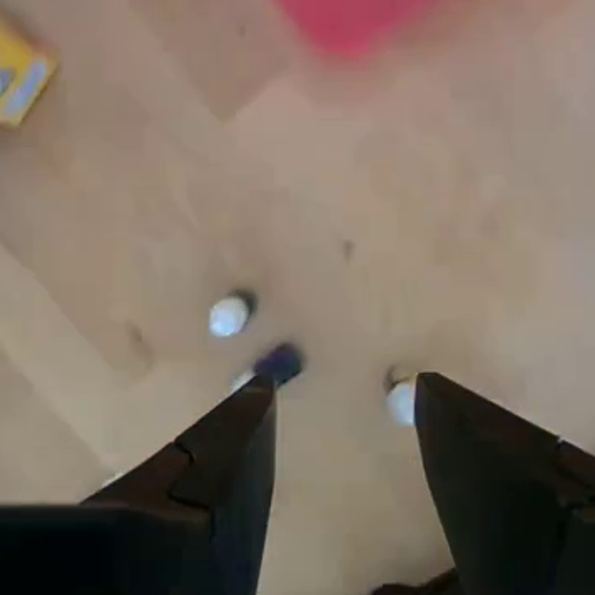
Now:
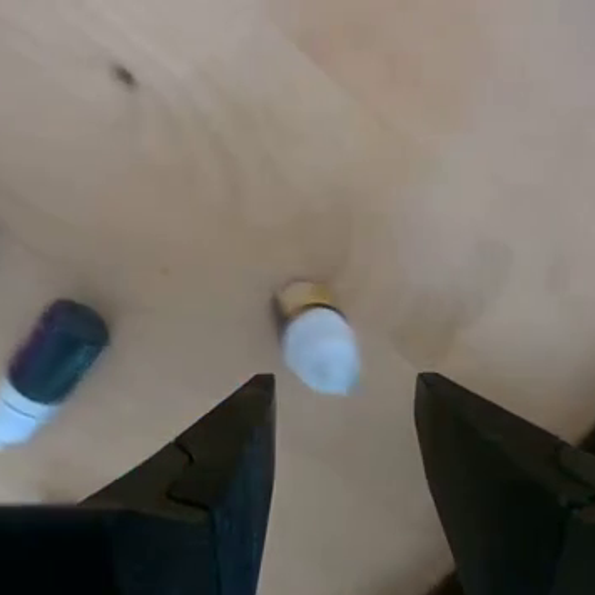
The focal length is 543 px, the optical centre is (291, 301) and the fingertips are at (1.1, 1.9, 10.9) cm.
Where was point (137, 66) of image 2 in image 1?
[355, 243]
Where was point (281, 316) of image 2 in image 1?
[389, 381]
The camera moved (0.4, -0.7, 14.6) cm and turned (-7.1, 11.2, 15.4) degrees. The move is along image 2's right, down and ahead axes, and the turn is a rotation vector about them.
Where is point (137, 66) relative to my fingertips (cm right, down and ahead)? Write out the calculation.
Match in image 1: (355, 243)
Lens distortion: small
Without the rotation = (355, 243) rotated by (7.1, -11.2, -15.4) degrees = (223, 173)
Disparity in y = 173 - 66 = 107 px
Pixels from centre = 173 - 301 = -128 px
Depth = (focal length * move down - pixels from centre * move ahead) / disparity = (543 * (-0.7) - (-128) * 14.6) / 107 = (-380.1 - (-1868.8)) / 107 = 1488.7 / 107 = 13.9 cm
Right of the camera = (x - centre x) * depth / focal length = (137 - 291) * 13.9 / 543 = -3.9 cm
Down from the camera = (y - centre y) * depth / focal length = (66 - 301) * 13.9 / 543 = -6.0 cm
From the fingertips = (right, down, depth) - fingertips = (-3.9, -6.0, 13.9) - (1.1, 1.9, 10.9) = (-5.0, -7.9, 3.0) cm
Between the fingers? no
